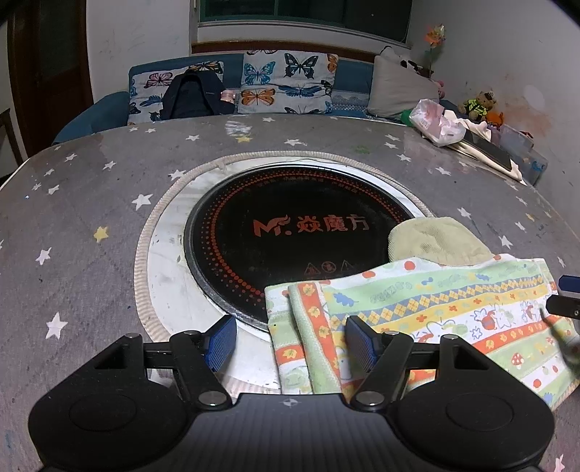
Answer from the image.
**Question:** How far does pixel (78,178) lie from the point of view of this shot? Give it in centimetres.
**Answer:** 29

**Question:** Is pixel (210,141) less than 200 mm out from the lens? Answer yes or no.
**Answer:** no

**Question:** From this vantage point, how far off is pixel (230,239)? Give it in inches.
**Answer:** 9

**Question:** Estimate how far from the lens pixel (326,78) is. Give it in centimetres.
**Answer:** 149

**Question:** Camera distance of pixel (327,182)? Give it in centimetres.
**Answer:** 32

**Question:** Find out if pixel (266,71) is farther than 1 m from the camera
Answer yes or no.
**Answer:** yes

